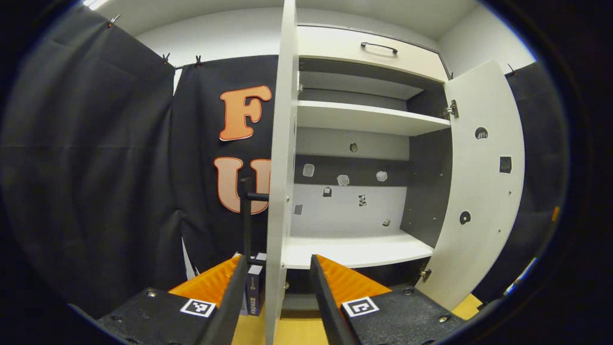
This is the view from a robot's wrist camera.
**Check whether the distance from the camera to the spot at pixel (358, 54) is below 30 cm.**
no

**Estimate the camera's range to the spot at pixel (317, 164). Give it in centimetres. Use a full sentence.**
From where the picture was taken, the spot at pixel (317, 164) is about 72.8 cm away.

**I'd like the distance from the camera to the spot at pixel (388, 174). Give it in centimetres. Use a full sentence.**
Seen from the camera, the spot at pixel (388, 174) lies at a depth of 75.7 cm.

**Any idea how far the spot at pixel (247, 29) is from the spot at pixel (342, 84), in centimetres? Use a full sentence.**
The estimated distance from the spot at pixel (342, 84) to the spot at pixel (247, 29) is 106.5 cm.

**Judging by depth only, is the spot at pixel (192, 254) nearer to the viewer than the spot at pixel (397, 73)?**
no

